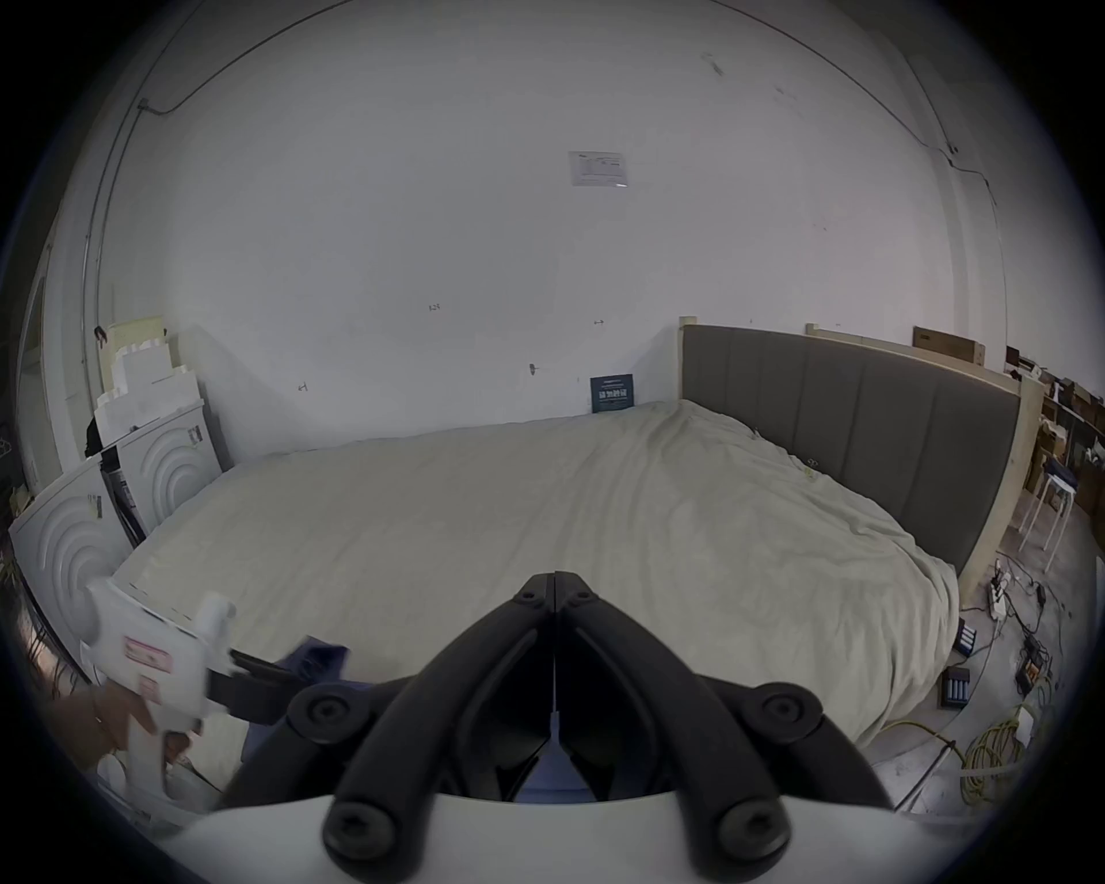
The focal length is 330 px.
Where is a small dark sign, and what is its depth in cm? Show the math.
Location: (611, 392)
Edges: (590, 395), (634, 391)
Span in pixels = √((634 - 590)² + (395 - 391)²) = 44 px
Real span ≈ 18.4 cm
Depth = focal length · real span / span in pixels = 330 · 18.4 / 44 = 138.0 cm
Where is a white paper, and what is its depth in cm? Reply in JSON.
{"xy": [599, 169], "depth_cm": 97.7}
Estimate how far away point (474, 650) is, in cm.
6.6
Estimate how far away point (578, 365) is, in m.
1.246
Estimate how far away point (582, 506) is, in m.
0.606
